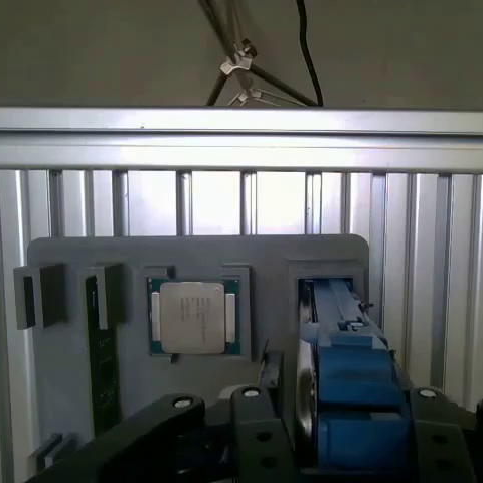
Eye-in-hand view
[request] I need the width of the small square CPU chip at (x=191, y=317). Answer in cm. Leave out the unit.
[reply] 3.8
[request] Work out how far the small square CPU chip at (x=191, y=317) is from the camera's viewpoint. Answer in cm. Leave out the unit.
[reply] 22.5
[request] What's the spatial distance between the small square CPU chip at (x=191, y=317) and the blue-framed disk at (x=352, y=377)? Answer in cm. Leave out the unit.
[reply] 14.6
